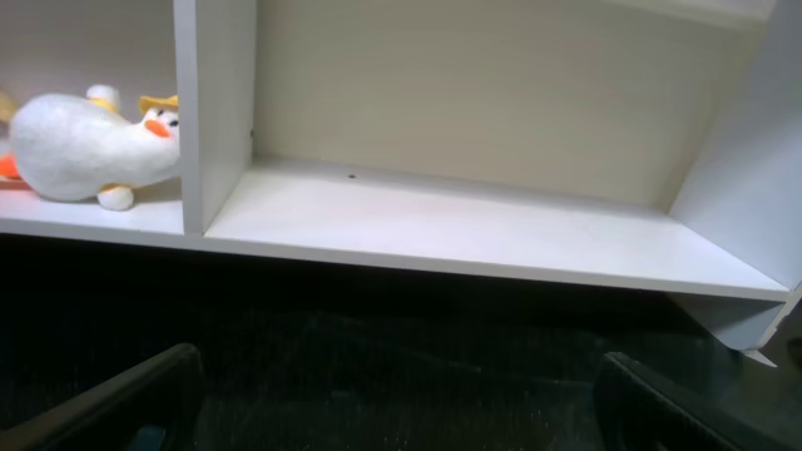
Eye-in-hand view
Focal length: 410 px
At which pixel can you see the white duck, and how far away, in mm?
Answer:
(94, 143), 292 mm
